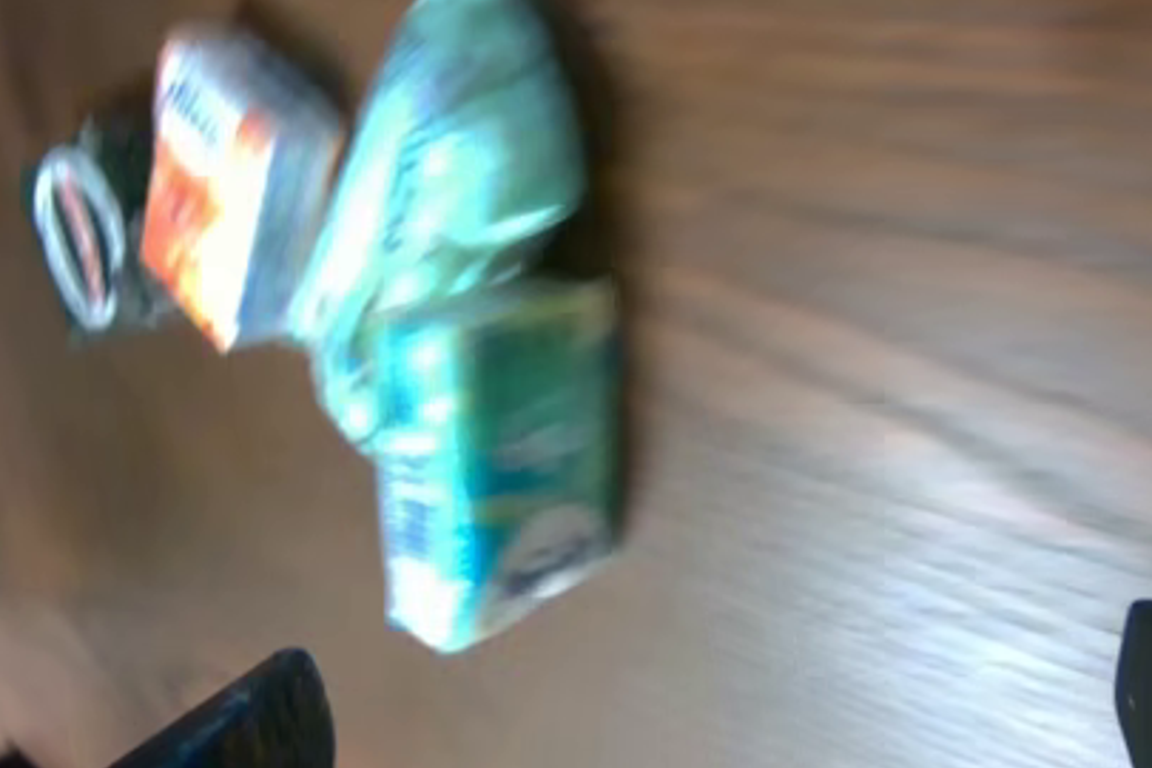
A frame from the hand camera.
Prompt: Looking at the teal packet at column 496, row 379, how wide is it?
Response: 0.055 metres.

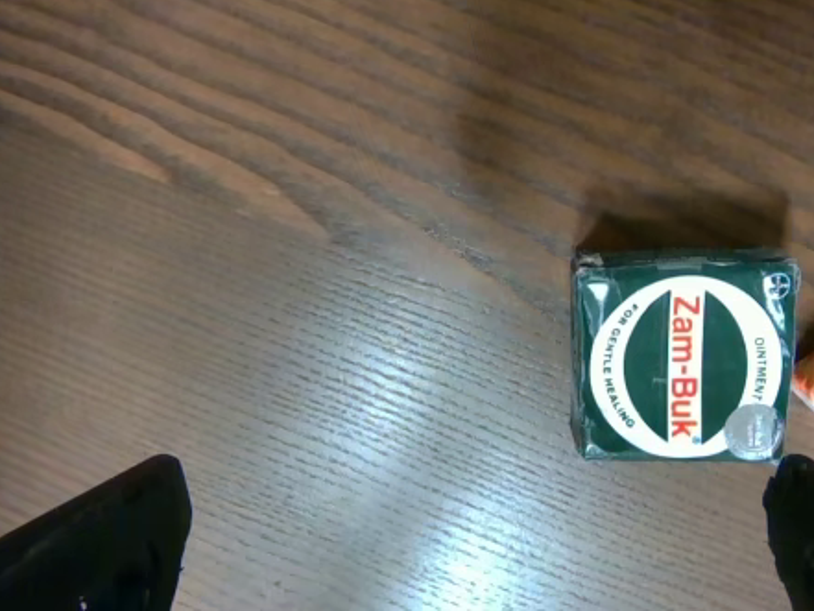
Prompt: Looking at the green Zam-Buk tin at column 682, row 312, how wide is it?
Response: 0.062 metres.

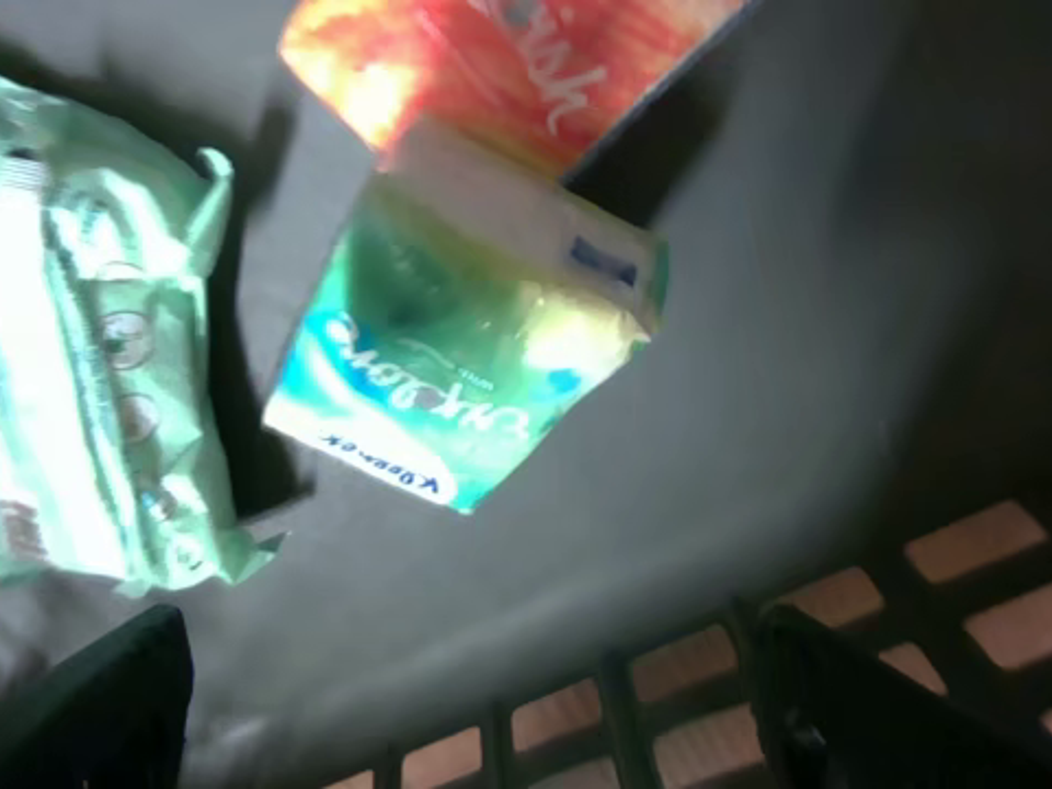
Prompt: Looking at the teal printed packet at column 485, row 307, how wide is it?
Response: 0.044 metres.

